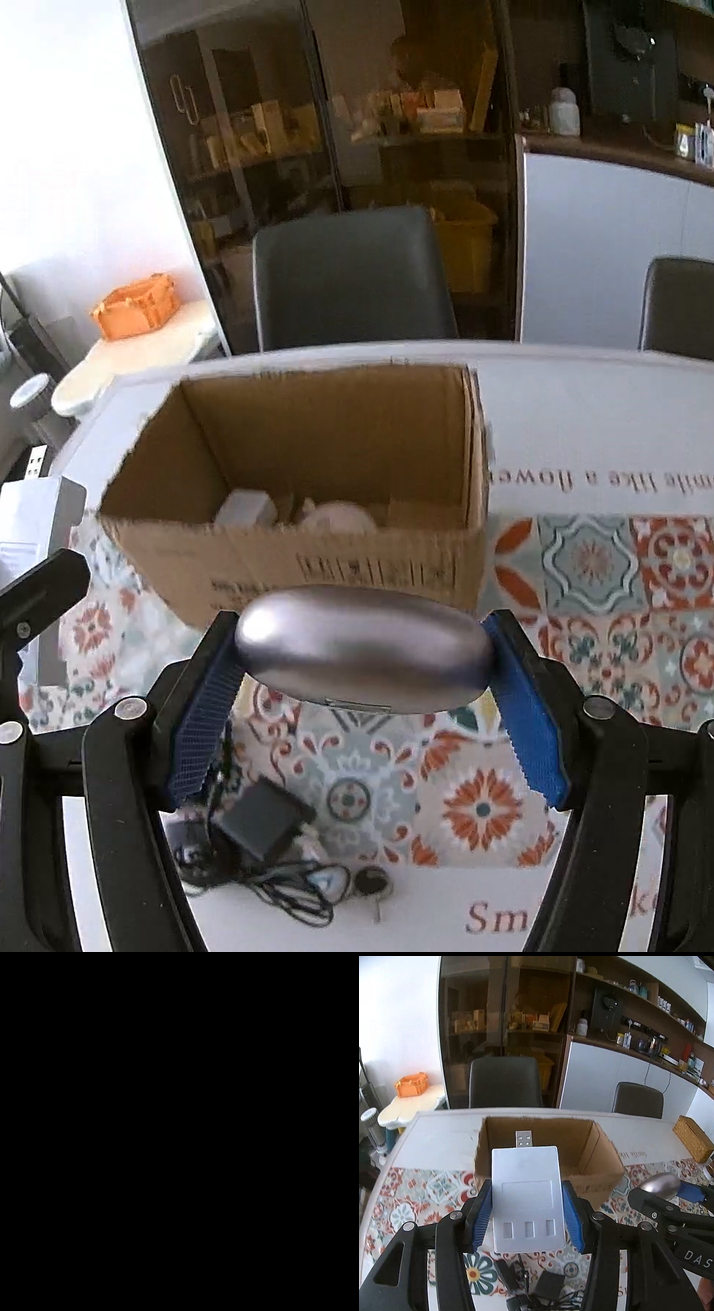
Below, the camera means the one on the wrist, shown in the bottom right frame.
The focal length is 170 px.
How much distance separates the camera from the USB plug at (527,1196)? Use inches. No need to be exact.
From the lens, the USB plug at (527,1196) is about 4 in away.

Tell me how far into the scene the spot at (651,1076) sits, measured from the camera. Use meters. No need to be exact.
From the viewpoint of this photo, the spot at (651,1076) is 1.03 m away.

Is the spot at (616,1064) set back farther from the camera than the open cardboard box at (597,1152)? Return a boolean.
true

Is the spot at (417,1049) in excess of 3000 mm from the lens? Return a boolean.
false

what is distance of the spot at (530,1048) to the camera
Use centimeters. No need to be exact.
The distance from the camera to the spot at (530,1048) is 109 cm.

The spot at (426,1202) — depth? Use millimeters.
The spot at (426,1202) appears at a camera distance of 301 mm.

